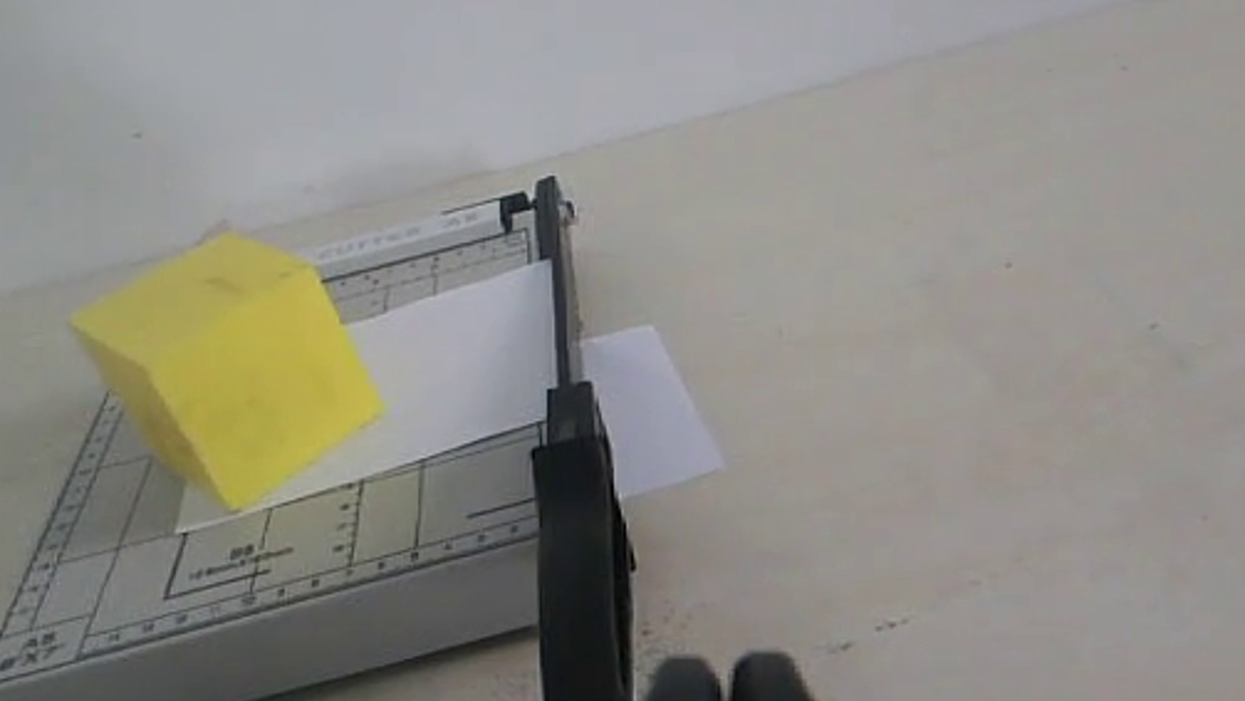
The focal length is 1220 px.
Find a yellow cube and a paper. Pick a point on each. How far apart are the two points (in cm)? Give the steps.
Yellow cube: pixel (226, 355), depth: about 38.2 cm
Paper: pixel (456, 357), depth: about 44.9 cm
Difference across the image: about 5.6 cm
Depth difference = 44.9 - 38.2 = 6.7 cm
Distance = sqrt(difference across the image^2 + depth difference^2) = sqrt(5.6^2 + 6.7^2) = 8.7 cm
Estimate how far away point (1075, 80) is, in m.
0.605
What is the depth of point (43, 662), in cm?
36.1
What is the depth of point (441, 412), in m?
0.422
